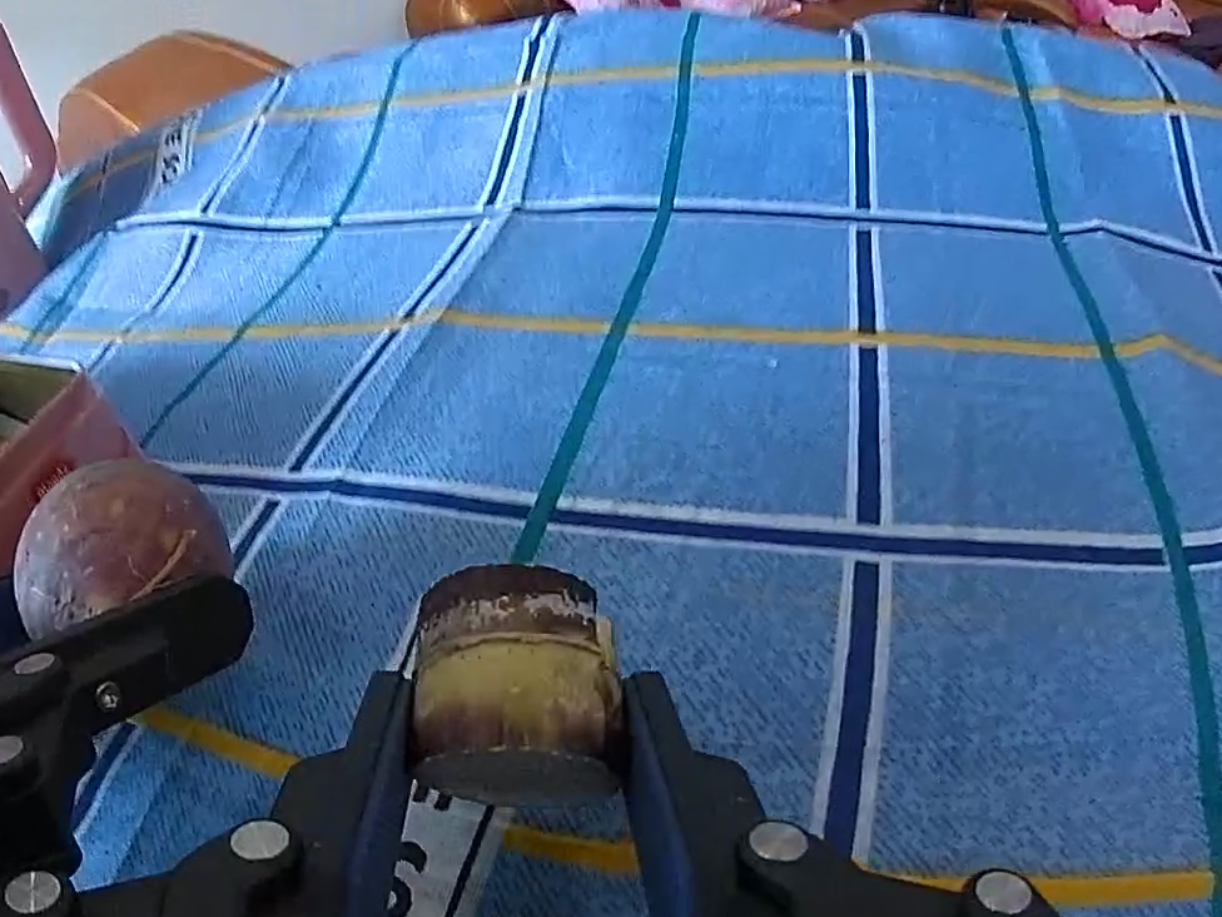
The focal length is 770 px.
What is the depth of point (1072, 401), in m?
0.168
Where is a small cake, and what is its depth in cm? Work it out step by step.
Pixel: (508, 684)
Edges: (412, 694), (620, 674)
Apparent size = sqrt((620 - 412)^2 + (694 - 674)^2) = 209 px
Actual size: about 3.0 cm
Depth = focal length * actual size / apparent size = 770 * 3.0 / 209 = 11.1 cm
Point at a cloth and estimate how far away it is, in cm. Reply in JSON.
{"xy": [878, 431], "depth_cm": 18.0}
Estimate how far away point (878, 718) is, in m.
0.128
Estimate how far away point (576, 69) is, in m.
0.318
